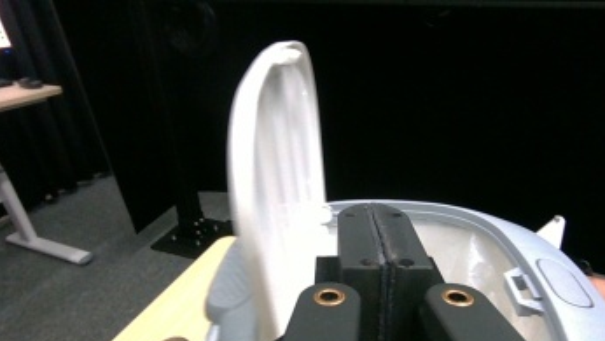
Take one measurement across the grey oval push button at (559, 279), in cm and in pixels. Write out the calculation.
Physical size: about 3.7 cm
Edge pixels: (539, 259), (586, 306)
Apparent size = sqrt((586 - 539)^2 + (306 - 259)^2) = 66 px
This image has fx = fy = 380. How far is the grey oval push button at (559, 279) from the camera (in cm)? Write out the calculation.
Depth = focal length * physical size / apparent size = 380 * 3.7 / 66 = 21.3 cm
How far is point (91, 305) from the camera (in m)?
1.454
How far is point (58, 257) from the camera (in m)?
1.703
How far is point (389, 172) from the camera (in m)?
1.479
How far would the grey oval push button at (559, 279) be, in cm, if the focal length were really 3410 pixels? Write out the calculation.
Depth = focal length * physical size / apparent size = 3410 * 3.7 / 66 = 191.2 cm
